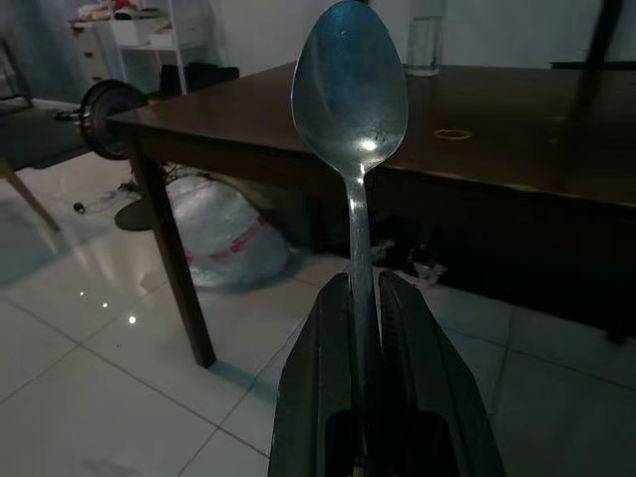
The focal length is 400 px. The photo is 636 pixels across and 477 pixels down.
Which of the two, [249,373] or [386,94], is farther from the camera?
[249,373]

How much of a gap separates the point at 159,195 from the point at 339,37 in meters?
0.722

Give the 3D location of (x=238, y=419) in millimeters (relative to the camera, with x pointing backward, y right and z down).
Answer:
(-931, -183, 426)

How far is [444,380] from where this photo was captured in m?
0.069

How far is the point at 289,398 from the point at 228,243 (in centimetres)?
125.1

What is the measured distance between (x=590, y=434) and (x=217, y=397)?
32.55 inches

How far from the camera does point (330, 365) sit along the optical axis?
7.3 cm

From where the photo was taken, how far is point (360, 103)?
134 mm

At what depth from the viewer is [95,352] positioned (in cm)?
114.4

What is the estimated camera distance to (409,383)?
6.9cm

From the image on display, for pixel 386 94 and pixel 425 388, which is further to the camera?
pixel 386 94

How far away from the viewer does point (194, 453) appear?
2.860 ft

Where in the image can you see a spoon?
(350, 89)

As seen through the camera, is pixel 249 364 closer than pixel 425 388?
No

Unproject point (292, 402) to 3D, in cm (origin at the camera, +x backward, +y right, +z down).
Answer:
(-7.0, -0.4, 2.9)

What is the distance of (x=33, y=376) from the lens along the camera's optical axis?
3.587 ft

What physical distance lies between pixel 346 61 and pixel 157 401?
3.455ft

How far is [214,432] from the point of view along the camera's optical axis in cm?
90.6
